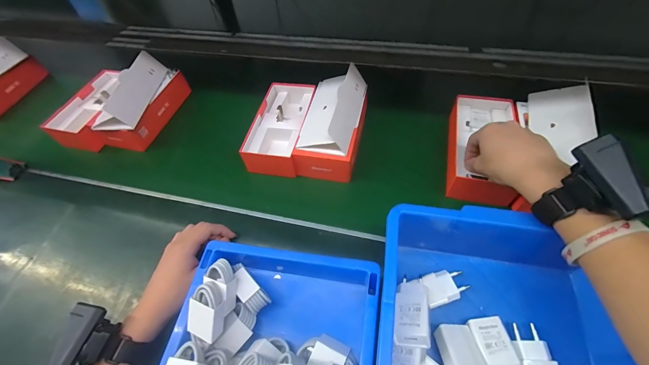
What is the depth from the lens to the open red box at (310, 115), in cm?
50.1
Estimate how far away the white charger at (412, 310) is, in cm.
31.3
